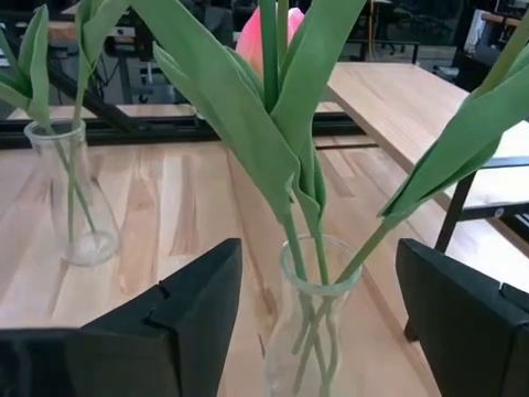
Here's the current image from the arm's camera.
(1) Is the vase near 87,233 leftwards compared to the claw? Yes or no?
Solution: yes
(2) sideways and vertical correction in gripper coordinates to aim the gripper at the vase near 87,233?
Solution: Move the gripper 8.9 inches left and 4.4 inches down.
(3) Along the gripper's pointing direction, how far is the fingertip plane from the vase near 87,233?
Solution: That'd be 9.3 inches.
